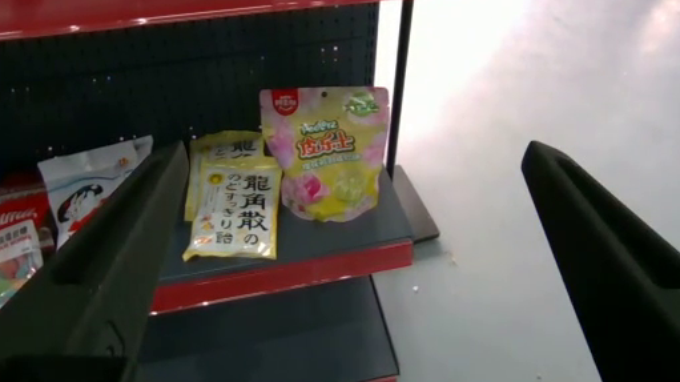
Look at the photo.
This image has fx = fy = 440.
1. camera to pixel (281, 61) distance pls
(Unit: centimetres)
74.1 centimetres
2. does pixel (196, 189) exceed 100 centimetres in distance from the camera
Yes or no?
no
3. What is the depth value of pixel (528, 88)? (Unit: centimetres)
168.5 centimetres
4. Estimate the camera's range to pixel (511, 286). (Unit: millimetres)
1152 millimetres
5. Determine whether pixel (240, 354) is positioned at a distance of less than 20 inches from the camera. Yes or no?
no
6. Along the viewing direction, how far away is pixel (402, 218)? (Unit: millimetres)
696 millimetres
